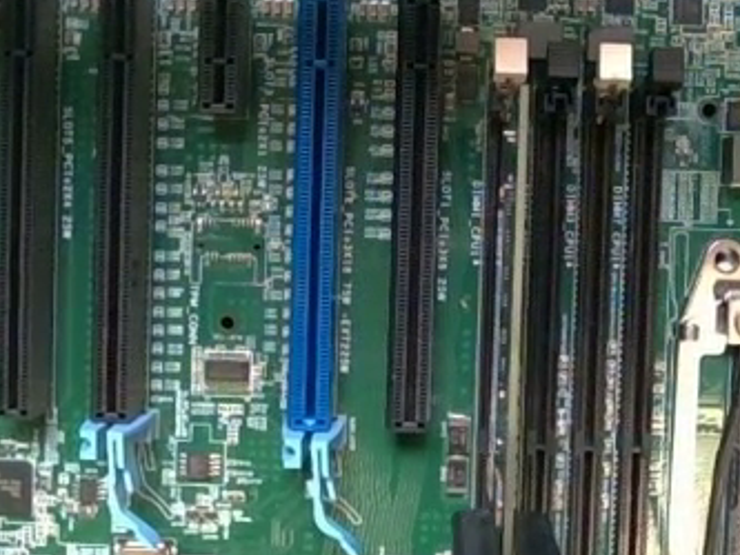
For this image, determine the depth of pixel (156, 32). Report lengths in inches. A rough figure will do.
7 in.
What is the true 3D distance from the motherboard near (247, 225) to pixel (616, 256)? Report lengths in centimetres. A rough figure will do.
8 cm.
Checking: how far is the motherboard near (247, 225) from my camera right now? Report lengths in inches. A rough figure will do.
8 in.
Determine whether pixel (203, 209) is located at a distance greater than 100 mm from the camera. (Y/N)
Y.
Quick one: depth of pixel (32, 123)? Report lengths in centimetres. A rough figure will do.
19 cm.
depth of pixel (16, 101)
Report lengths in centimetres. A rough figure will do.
18 cm.
